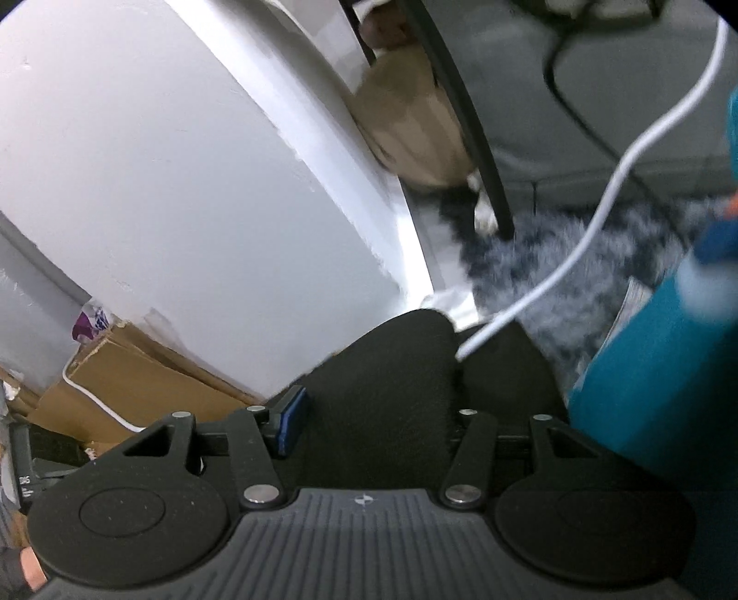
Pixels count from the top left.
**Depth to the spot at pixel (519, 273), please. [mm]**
331 millimeters.

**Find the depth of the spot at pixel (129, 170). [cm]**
15.6 centimeters.

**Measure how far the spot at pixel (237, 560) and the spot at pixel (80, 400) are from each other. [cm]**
71.1 centimeters.

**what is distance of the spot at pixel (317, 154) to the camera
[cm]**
20.2 centimeters.

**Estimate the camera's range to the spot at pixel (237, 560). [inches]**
1.5 inches.

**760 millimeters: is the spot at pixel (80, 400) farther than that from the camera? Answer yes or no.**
No.

